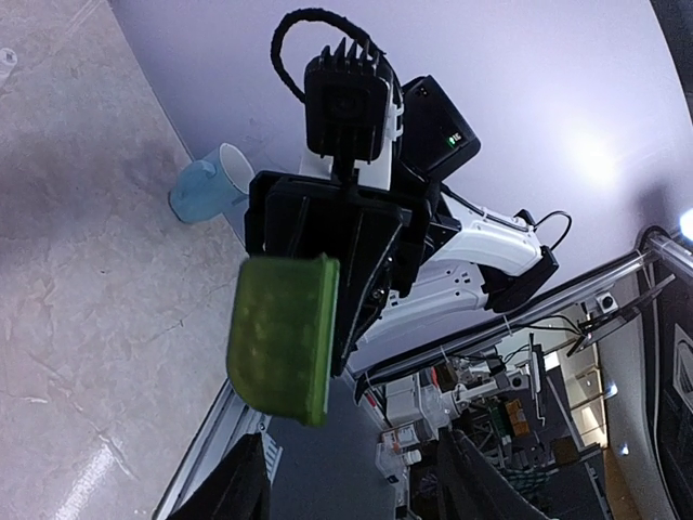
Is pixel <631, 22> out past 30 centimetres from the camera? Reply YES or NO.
YES
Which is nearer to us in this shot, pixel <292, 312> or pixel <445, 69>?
pixel <292, 312>
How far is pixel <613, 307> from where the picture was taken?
64.8 centimetres
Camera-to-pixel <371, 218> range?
18.6 centimetres
